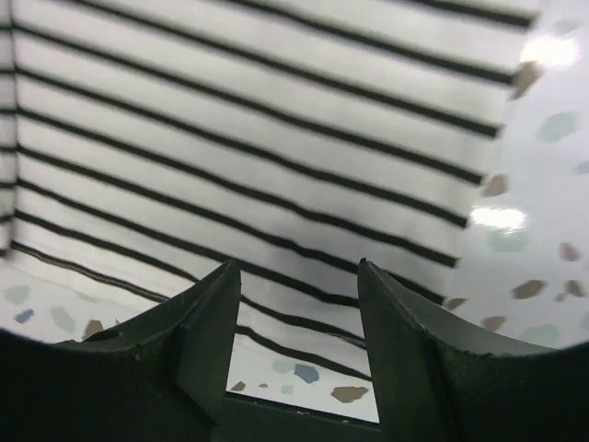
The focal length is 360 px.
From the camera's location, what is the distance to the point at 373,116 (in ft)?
0.50

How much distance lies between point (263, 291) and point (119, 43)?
0.435 feet

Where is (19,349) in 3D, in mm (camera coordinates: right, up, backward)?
(-30, -13, -38)

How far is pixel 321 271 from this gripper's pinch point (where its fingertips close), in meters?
0.03

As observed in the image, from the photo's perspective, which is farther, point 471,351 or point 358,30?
point 358,30

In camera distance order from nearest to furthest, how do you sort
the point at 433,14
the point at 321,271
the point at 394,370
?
the point at 394,370
the point at 433,14
the point at 321,271

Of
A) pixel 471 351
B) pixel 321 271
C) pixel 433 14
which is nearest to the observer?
pixel 471 351

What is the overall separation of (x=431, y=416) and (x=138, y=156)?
0.16 m

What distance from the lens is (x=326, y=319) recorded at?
184 mm

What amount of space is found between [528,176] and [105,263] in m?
0.21

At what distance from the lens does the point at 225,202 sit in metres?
0.17

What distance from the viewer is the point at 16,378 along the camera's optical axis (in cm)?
3.8

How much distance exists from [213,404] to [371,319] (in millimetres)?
57

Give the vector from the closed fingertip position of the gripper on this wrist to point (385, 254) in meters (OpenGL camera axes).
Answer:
(0.040, 0.005, -0.019)

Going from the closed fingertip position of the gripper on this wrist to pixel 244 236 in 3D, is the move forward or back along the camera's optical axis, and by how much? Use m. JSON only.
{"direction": "forward", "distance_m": 0.028}

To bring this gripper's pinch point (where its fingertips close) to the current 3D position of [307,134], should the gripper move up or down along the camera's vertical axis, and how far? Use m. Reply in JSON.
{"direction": "up", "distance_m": 0.058}

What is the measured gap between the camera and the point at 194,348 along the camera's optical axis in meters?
0.09

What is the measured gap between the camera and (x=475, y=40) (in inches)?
5.40

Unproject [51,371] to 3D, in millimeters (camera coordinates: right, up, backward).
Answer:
(-30, -17, -43)

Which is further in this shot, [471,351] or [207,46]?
[207,46]

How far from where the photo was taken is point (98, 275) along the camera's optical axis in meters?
0.20

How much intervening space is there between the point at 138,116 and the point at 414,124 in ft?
0.41

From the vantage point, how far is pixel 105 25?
0.518 feet

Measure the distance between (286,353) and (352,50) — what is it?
0.15 m

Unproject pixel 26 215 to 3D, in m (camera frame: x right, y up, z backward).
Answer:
(-0.150, 0.006, -0.195)

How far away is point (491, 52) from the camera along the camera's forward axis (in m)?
0.14

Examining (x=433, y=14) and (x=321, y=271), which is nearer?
(x=433, y=14)
